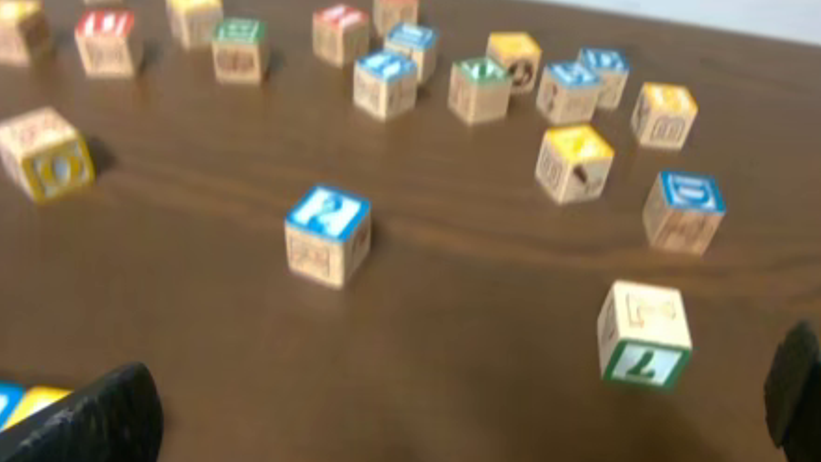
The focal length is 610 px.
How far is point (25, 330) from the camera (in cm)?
24.6
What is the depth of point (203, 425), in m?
0.225
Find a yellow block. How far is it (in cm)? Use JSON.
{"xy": [579, 144], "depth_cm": 34.0}
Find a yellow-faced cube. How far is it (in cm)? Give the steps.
Position in the image: (38, 138)
Edges: (27, 113), (61, 194)
Size in the image = sqrt((61 - 27)^2 + (194 - 113)^2) = 88 px
Physical size ≈ 4.4 cm
Distance = focal length * physical size / size in the image = 610 * 4.4 / 88 = 30.5 cm
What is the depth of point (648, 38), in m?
0.542
